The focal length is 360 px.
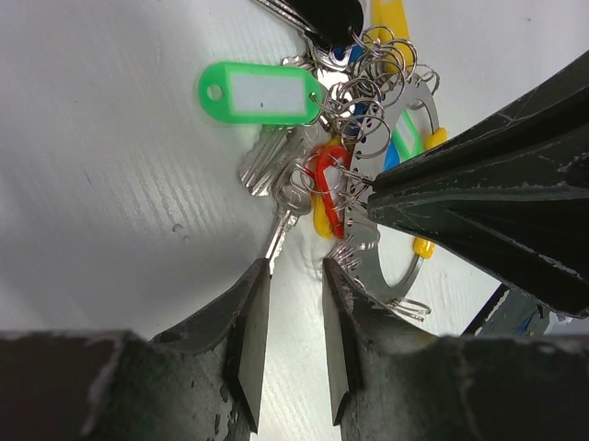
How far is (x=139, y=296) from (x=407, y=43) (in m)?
0.169

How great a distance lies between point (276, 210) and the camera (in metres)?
0.155

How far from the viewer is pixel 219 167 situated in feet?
0.446

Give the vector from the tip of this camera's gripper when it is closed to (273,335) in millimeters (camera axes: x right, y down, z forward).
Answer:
(-10, 34, 15)

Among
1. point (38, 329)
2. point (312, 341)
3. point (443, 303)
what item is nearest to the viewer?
point (38, 329)

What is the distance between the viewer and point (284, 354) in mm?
170

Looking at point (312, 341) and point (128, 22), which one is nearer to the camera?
point (128, 22)

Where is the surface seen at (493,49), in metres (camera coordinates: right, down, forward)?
(0.140, -0.124, 0.258)

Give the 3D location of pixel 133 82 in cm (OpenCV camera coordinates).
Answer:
(-5.3, -4.4, 11.4)

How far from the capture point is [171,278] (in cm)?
13.0

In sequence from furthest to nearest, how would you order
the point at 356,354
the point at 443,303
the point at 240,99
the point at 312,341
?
the point at 443,303 > the point at 312,341 > the point at 240,99 > the point at 356,354

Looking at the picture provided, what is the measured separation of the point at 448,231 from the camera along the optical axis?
130 millimetres

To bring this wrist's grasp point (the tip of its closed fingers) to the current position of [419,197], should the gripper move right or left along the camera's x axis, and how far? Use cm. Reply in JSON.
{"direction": "right", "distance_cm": 4.2}

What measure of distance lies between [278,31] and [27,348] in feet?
0.469

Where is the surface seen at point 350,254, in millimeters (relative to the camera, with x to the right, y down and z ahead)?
(25, 18, 180)

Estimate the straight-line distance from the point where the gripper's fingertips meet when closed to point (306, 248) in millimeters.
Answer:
21

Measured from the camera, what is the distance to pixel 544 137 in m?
0.102

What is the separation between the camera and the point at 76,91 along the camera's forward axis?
4.11 inches

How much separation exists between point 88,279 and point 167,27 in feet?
0.283

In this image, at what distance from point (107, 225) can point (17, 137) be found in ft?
0.110

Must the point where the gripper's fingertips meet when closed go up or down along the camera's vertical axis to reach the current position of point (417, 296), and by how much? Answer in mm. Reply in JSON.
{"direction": "down", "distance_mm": 31}

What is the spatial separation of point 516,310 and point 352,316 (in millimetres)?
337

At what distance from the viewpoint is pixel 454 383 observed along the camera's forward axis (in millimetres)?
32

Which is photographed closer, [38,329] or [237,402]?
[237,402]

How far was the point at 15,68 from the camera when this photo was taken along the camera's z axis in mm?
95

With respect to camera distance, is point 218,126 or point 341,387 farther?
point 218,126

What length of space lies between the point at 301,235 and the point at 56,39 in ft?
0.368
